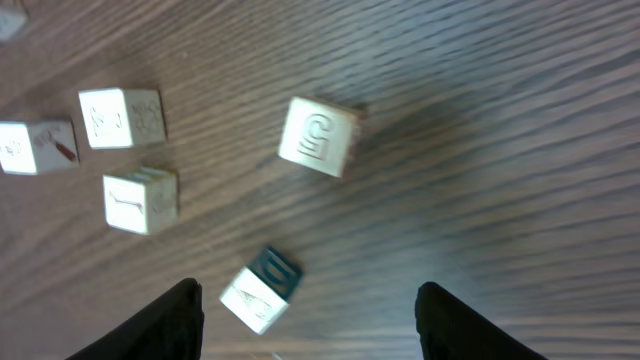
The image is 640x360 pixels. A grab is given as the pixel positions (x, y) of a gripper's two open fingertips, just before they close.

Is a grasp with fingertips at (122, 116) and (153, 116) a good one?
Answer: No

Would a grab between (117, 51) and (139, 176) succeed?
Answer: No

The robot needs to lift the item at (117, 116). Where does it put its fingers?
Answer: [[149, 72], [158, 156]]

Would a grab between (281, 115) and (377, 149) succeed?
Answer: Yes

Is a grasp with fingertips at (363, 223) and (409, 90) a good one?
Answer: No

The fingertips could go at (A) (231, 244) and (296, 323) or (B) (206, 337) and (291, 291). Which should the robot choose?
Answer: A

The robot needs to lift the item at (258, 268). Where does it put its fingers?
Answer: [[237, 251], [300, 309]]

